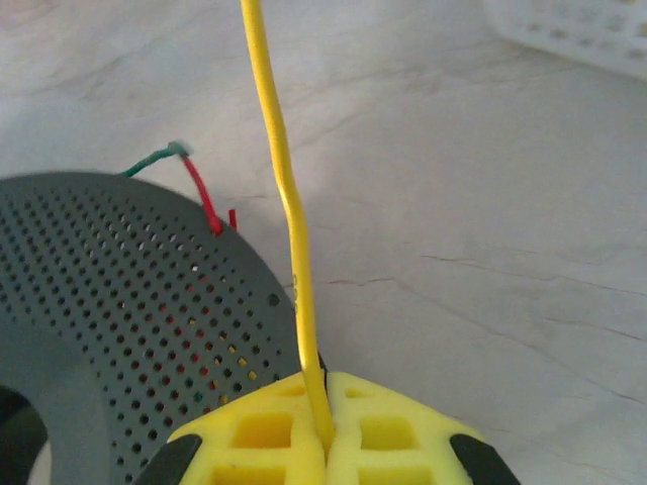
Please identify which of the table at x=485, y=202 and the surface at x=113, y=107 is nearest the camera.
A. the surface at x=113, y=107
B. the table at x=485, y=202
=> B. the table at x=485, y=202
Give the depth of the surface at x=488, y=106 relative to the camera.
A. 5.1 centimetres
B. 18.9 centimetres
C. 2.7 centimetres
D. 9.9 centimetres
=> B. 18.9 centimetres
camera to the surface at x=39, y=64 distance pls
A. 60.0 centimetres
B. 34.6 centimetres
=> B. 34.6 centimetres
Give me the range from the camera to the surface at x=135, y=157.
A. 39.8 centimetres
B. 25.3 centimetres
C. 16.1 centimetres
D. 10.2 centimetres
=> B. 25.3 centimetres
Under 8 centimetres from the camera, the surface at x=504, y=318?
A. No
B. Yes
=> A. No
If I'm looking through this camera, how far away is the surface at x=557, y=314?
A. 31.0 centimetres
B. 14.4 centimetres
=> B. 14.4 centimetres
